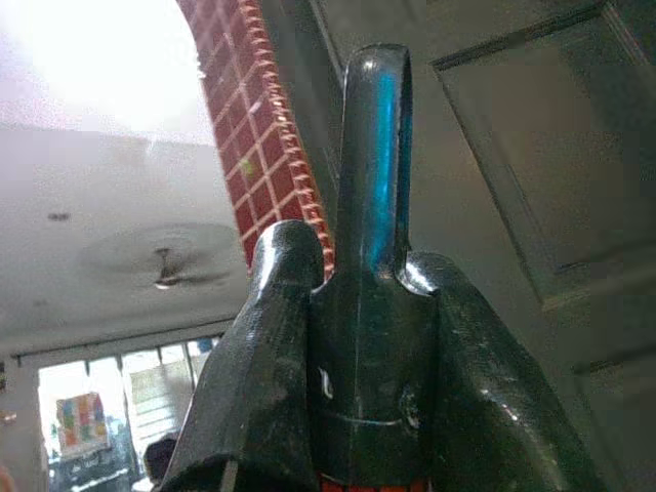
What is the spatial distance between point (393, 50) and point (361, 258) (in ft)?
0.13

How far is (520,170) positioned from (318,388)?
1.772 ft

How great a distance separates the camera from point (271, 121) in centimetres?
54.8

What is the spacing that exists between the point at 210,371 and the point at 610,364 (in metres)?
0.52

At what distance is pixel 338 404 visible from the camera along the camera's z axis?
0.219ft

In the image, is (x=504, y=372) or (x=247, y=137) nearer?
(x=504, y=372)

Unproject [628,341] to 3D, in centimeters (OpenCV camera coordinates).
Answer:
(32.7, 10.6, 45.7)

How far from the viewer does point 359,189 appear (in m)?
0.08

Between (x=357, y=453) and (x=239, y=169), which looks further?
(x=239, y=169)

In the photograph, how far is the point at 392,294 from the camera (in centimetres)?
7.0

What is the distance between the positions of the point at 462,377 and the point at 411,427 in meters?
0.01

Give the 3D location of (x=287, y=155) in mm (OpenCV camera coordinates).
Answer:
(-53, -112, 521)

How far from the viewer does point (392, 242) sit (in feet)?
0.24

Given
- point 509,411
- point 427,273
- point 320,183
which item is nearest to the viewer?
point 509,411

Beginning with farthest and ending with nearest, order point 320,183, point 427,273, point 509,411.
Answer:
point 320,183, point 427,273, point 509,411

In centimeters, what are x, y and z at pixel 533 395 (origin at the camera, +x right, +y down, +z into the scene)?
(2.7, 2.0, 5.6)

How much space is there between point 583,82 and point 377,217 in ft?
1.97

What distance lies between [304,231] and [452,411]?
0.05 metres

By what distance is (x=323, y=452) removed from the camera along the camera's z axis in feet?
0.22

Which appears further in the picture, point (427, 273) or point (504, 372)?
point (427, 273)

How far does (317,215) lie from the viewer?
50.0cm

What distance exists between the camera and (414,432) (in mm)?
65

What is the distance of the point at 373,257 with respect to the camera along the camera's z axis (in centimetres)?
7.2
